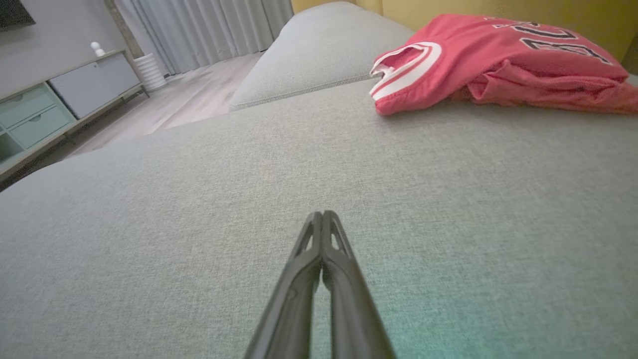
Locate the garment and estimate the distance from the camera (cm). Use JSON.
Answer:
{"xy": [498, 64], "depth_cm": 19.6}

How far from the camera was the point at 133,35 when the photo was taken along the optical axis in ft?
9.041

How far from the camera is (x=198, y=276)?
0.160 meters

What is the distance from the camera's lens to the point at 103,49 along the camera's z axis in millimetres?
2407

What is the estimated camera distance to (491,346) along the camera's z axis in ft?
0.345

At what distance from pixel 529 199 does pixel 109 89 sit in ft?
9.936

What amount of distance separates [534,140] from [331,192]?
162 millimetres

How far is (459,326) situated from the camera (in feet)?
0.371

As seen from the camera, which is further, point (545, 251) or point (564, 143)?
point (564, 143)

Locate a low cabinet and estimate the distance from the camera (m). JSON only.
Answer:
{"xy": [60, 99], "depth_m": 1.735}

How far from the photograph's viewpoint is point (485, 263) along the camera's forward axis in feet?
0.425

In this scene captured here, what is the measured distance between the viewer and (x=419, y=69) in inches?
8.80

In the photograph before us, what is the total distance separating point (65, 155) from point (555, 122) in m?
2.677

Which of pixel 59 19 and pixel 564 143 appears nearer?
pixel 564 143

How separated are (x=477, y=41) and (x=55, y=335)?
15.57 inches

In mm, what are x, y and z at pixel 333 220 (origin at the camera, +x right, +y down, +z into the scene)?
(5, 8, 96)

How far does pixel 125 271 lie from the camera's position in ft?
0.579

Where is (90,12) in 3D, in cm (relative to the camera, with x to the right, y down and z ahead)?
(-230.0, -188.2, 229.2)

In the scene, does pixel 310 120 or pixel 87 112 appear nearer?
pixel 310 120
